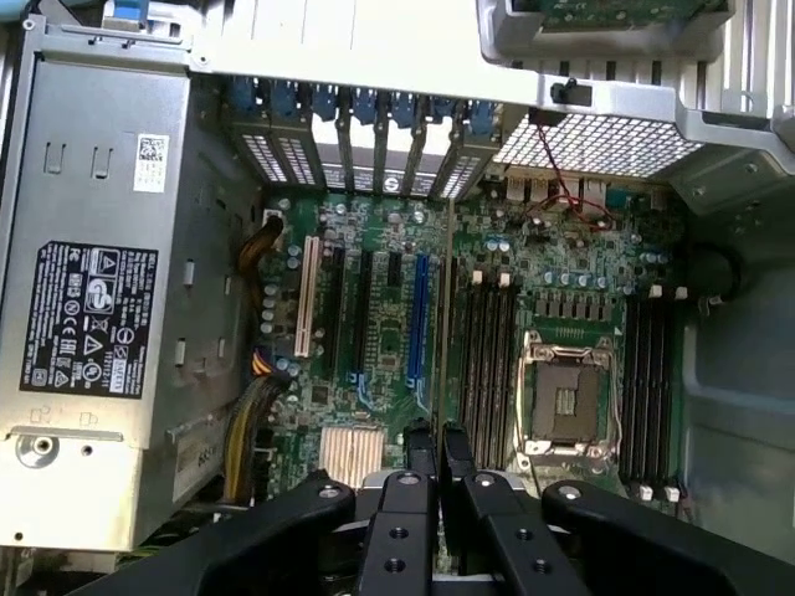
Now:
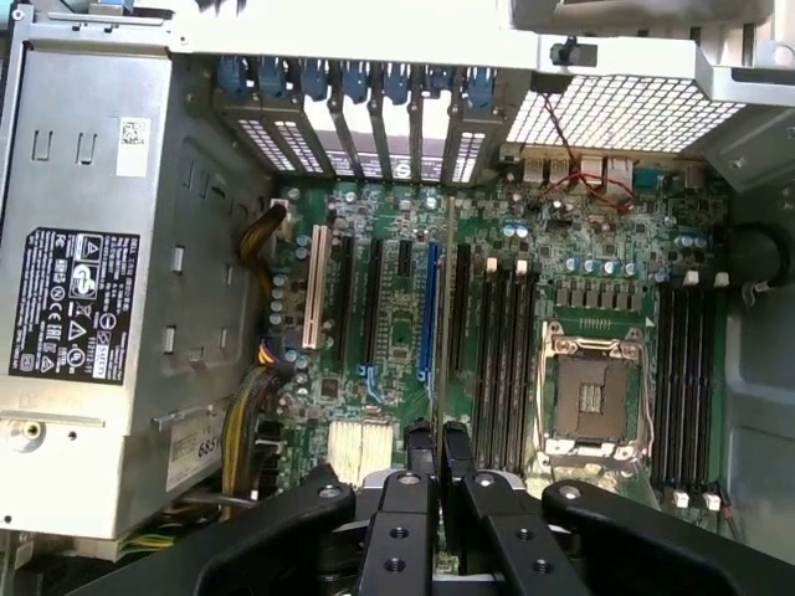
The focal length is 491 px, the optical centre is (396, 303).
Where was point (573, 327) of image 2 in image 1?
[550, 335]
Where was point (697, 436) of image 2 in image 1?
[658, 435]
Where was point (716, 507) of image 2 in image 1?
[675, 498]
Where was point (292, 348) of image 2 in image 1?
[283, 356]
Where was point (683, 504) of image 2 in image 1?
[647, 497]
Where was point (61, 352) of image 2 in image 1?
[76, 366]
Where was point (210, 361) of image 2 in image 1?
[211, 372]
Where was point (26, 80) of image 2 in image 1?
[37, 90]
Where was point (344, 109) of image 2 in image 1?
[351, 130]
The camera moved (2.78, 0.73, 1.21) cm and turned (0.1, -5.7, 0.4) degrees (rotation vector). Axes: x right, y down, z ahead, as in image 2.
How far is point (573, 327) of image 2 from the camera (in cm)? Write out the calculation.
Same point in image 1: (550, 335)
Lens distortion: small
Without the rotation = (550, 335) rotated by (-0.1, 5.7, -0.4) degrees = (606, 336)
Shift in x = 606 - 573 = 33 px
Pixels from centre = 606 - 396 = 210 px
Depth = (focal length * move right - pixels from centre * move ahead) / shift = (491 * 2.78 - 210 * 1.21) / 33 = (1364.98 - 254.1) / 33 = 1110.88 / 33 = 33.7 cm
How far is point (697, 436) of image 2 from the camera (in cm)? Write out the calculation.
Same point in image 1: (658, 435)
Lens distortion: small
Without the rotation = (658, 435) rotated by (-0.1, 5.7, -0.4) degrees = (726, 442)
Shift in x = 726 - 697 = 29 px
Pixels from centre = 726 - 396 = 330 px
Depth = (focal length * move right - pixels from centre * move ahead) / shift = (491 * 2.78 - 330 * 1.21) / 29 = (1364.98 - 399.3) / 29 = 965.68 / 29 = 33.3 cm
